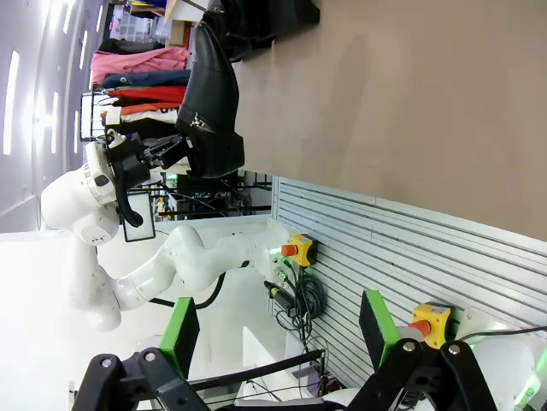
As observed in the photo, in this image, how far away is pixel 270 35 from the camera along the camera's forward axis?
69.7 centimetres

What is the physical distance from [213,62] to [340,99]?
0.897 ft

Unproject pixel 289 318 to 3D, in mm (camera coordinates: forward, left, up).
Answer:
(1087, -66, -387)

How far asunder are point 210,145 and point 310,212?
530 mm

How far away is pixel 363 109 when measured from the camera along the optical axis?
53.6cm

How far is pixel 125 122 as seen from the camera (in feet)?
5.899

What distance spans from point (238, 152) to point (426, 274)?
451mm

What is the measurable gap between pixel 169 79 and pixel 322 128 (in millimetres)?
1658

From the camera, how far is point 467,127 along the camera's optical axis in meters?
0.355

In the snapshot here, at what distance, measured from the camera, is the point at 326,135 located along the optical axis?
647mm

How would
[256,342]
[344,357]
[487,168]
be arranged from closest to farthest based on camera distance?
[487,168] < [344,357] < [256,342]

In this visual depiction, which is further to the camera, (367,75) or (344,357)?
(344,357)

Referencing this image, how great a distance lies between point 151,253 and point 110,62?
57.16 inches

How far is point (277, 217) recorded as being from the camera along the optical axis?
1.156 metres

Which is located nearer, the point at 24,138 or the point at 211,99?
the point at 211,99

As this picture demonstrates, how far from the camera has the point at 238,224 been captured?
1394 mm

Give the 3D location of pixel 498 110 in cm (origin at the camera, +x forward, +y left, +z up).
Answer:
(30.8, -29.4, 13.0)

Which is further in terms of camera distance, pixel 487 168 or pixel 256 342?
pixel 256 342

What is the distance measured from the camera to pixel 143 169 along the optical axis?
0.510 meters

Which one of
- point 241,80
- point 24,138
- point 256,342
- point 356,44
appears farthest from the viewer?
point 24,138

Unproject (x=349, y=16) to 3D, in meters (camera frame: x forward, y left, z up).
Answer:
(0.527, -0.158, 0.395)

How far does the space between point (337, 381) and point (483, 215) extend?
74.3cm

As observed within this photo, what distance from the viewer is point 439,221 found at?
552mm
